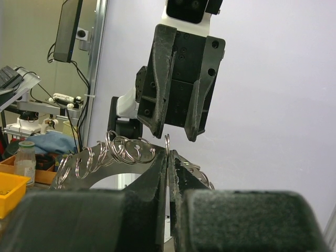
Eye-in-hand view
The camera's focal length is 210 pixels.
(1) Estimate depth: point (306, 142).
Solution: That's 0.752 m.
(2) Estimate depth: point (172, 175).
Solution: That's 0.097 m.
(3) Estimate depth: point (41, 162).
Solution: That's 0.805 m.
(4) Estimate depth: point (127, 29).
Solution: That's 0.704 m.
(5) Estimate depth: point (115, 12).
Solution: That's 0.695 m.
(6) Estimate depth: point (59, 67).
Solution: That's 2.292 m.
